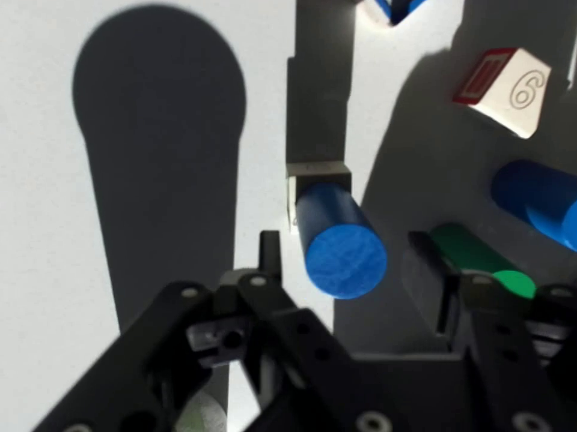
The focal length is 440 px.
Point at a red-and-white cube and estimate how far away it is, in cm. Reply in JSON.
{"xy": [511, 90], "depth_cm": 19.5}
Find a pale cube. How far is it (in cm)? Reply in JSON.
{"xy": [319, 170], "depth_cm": 21.5}
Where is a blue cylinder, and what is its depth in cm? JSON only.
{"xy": [346, 258], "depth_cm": 16.7}
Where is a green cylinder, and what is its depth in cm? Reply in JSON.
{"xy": [475, 255], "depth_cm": 21.1}
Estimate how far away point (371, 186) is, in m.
0.240
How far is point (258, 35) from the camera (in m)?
0.215
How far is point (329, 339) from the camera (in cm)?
9.3
